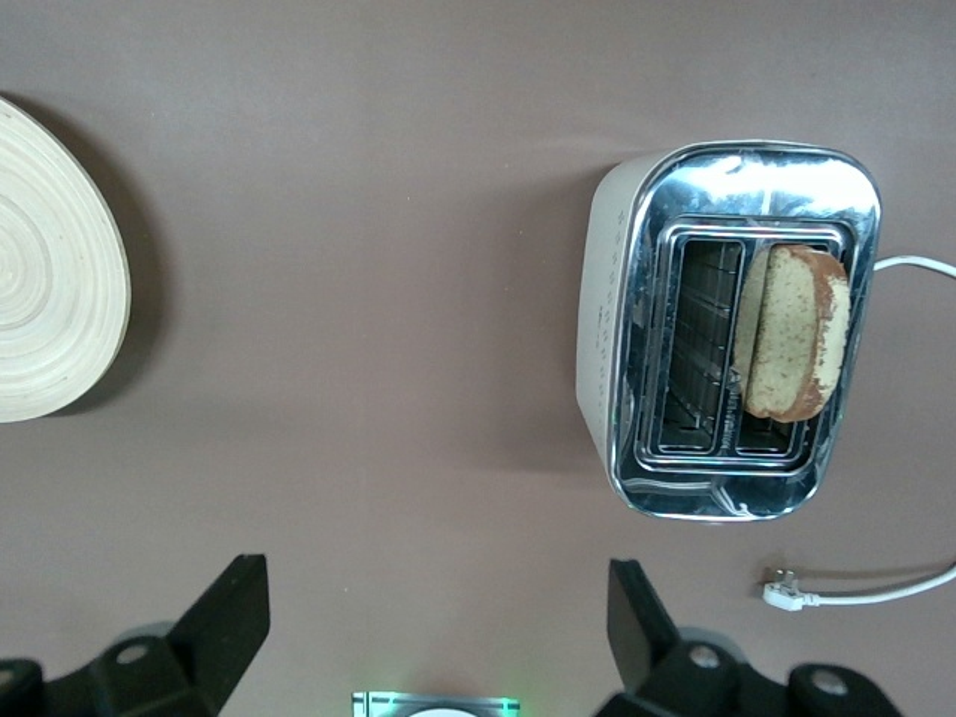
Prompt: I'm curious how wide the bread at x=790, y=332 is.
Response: 4.9 centimeters

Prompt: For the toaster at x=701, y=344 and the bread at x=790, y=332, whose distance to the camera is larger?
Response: the toaster

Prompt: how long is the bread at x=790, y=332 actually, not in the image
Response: 10.2 centimeters

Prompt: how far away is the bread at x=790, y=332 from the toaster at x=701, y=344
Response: 8.3 centimeters

